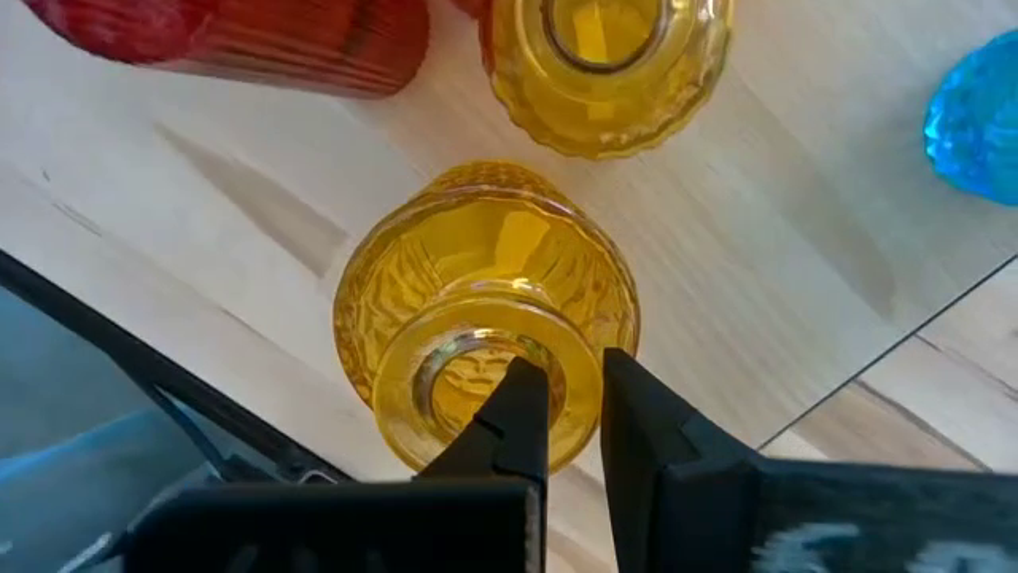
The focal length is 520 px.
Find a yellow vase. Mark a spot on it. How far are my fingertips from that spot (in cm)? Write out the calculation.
Where the fingertips would meet: at (568, 375), depth ≈ 10.9 cm
Yellow vase: at (485, 280), depth ≈ 10.8 cm
Ahead = object depth - fingertip depth = 10.8 - 10.9 = -0.1 cm
Right of the fingertips ≈ -1.7 cm
Down from the fingertips ≈ -2.0 cm
Straight-line distance = √(ahead² + right² + down²) = √((-0.1)² + (-1.7)² + (-2.0)²) = 2.6 cm
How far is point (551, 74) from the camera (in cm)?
11.7
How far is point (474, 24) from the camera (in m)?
0.234
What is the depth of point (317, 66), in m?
0.140
